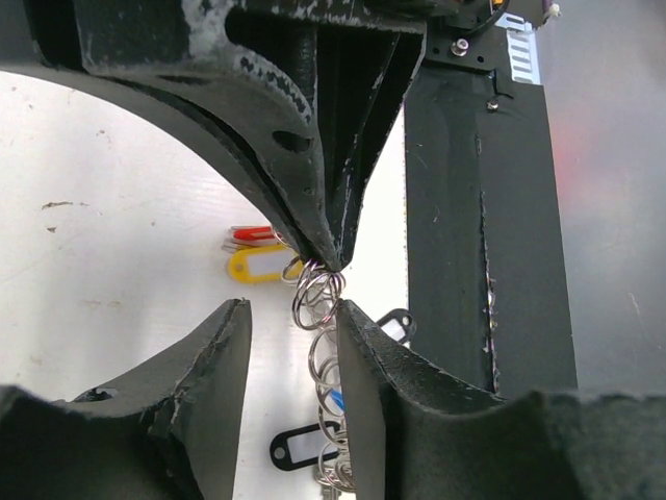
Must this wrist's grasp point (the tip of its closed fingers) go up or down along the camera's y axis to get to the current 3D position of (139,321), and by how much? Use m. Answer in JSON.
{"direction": "down", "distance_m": 0.023}

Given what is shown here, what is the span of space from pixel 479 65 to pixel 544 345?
0.228 m

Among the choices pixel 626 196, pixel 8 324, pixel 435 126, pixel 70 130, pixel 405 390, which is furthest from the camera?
pixel 626 196

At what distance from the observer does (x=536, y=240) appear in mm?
358

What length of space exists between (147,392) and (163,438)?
0.062 ft

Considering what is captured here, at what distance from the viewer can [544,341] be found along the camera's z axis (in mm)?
336

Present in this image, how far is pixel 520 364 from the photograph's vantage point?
325 millimetres

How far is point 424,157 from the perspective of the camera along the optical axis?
350 mm

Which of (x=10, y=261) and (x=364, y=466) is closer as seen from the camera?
(x=364, y=466)

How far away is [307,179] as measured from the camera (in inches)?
4.25

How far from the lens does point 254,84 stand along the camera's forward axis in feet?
0.214

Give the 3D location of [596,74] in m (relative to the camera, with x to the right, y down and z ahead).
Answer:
(0.238, -0.159, 0.426)

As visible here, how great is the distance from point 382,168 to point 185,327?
178mm

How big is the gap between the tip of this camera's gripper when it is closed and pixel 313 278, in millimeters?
21

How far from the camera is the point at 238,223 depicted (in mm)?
295

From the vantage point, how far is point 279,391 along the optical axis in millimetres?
274

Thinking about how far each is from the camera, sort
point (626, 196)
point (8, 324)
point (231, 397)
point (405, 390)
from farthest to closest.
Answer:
1. point (626, 196)
2. point (8, 324)
3. point (231, 397)
4. point (405, 390)

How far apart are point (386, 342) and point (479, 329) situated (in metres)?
0.239

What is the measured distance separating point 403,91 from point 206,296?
0.188 meters

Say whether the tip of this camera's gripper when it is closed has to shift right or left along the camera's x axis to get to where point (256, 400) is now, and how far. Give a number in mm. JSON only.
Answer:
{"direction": "left", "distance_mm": 33}

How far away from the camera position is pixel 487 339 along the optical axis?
0.325m

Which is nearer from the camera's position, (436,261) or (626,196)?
(436,261)

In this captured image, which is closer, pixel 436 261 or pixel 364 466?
pixel 364 466

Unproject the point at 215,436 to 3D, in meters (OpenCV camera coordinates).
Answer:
(-0.024, 0.039, 0.091)

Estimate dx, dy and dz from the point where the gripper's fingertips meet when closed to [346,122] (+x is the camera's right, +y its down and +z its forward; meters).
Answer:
(0.017, -0.054, -0.024)

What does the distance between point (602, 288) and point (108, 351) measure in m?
0.357

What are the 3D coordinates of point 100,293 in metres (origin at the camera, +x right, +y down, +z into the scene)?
(-0.140, 0.026, 0.260)
